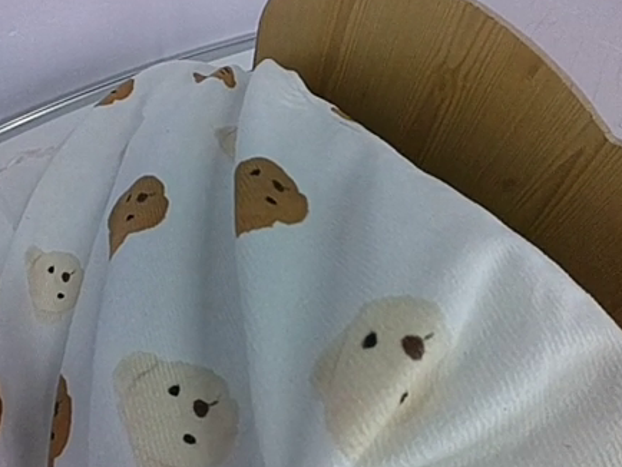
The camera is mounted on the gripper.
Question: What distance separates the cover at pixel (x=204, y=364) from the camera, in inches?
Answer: about 5.6 in

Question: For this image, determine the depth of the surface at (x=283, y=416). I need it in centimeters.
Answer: about 9.1 cm

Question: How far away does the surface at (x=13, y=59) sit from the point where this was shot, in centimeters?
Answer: about 42.7 cm

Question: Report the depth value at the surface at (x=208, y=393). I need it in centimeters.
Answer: about 13.7 cm

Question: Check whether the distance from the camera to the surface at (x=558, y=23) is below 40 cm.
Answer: no

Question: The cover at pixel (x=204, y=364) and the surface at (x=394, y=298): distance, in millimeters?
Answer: about 72 mm

